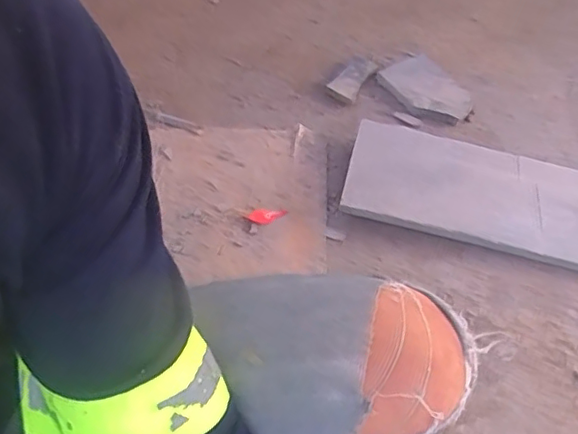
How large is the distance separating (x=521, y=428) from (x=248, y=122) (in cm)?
67.8

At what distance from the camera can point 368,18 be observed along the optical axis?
1.217 m

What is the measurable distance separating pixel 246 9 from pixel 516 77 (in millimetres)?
587

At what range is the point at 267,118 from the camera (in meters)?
1.070

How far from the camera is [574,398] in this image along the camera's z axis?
795mm

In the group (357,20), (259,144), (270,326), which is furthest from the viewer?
(357,20)

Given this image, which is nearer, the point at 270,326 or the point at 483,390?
the point at 270,326

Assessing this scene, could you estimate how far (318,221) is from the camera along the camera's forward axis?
3.099ft

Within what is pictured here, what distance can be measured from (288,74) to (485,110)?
0.390m

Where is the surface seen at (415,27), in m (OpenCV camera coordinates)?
(0.272, -0.408, 1.219)

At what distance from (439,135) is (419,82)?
0.131 metres

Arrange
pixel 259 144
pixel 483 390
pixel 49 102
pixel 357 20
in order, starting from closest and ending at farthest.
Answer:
pixel 49 102
pixel 483 390
pixel 259 144
pixel 357 20

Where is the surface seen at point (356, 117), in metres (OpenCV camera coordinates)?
(0.128, -0.189, 1.077)

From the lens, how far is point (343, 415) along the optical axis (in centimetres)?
32.8

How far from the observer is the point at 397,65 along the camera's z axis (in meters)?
1.128

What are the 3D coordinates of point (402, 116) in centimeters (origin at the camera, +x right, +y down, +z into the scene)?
(21.6, -19.1, 107.7)

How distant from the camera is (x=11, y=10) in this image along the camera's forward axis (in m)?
0.226

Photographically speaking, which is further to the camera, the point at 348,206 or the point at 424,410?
the point at 348,206

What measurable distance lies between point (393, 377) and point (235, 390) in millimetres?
98

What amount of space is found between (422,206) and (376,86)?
12.19 inches

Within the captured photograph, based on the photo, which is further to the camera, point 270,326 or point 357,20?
point 357,20

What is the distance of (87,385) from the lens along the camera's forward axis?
0.907 feet

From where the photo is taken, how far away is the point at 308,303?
1.178 ft
